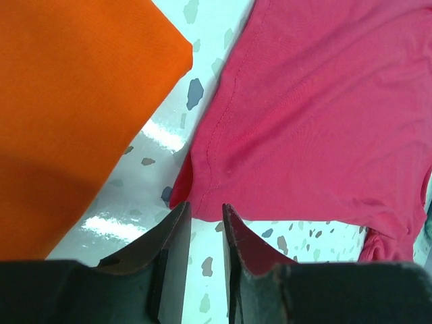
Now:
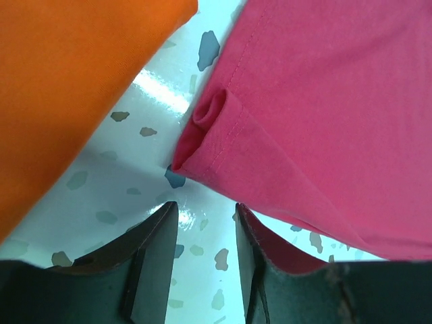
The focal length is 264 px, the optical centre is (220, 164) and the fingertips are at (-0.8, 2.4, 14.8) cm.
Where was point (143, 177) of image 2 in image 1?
[144, 199]
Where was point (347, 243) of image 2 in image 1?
[307, 245]
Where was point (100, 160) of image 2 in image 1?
[109, 187]
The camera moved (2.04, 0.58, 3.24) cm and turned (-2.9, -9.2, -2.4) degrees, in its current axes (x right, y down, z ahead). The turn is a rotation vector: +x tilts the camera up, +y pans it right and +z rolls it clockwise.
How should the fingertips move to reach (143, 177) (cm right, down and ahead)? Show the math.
In image 1: (144, 199)
Lens distortion: small
With the camera's turn undone = (144, 199) rotated by (2.9, 9.2, 2.4) degrees = (187, 182)
Parallax in x = 187 - 143 = 44 px
Pixels from centre = 187 - 220 = -33 px
Depth = (focal length * move right - pixels from centre * move ahead) / parallax = (264 * 2.04 - (-33) * 3.24) / 44 = (538.56 - (-106.92)) / 44 = 645.48 / 44 = 14.7 cm
Right of the camera = (x - centre x) * depth / focal length = (143 - 220) * 14.7 / 264 = -4.3 cm
Down from the camera = (y - centre y) * depth / focal length = (177 - 164) * 14.7 / 264 = 0.7 cm
From the fingertips = (right, down, depth) - fingertips = (-4.3, 0.7, 14.7) - (-0.8, 2.4, 14.8) = (-3.5, -1.7, -0.1) cm
Between the fingers? maybe
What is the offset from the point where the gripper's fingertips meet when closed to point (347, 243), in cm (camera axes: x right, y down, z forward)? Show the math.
In image 1: (307, 245)
Lens distortion: small
With the camera's turn undone = (307, 245) rotated by (2.9, 9.2, 2.4) degrees = (352, 240)
Parallax in x = 352 - 347 = 5 px, too small to triangulate
Estimated depth ~ 25.0 cm
Right of the camera = (x - centre x) * depth / focal length = (347 - 220) * 25.0 / 264 = 12.0 cm
Down from the camera = (y - centre y) * depth / focal length = (243 - 164) * 25.0 / 264 = 7.5 cm
From the fingertips = (right, down, depth) - fingertips = (12.0, 7.5, 25.0) - (-0.8, 2.4, 14.8) = (12.8, 5.1, 10.2) cm
Between the fingers? no
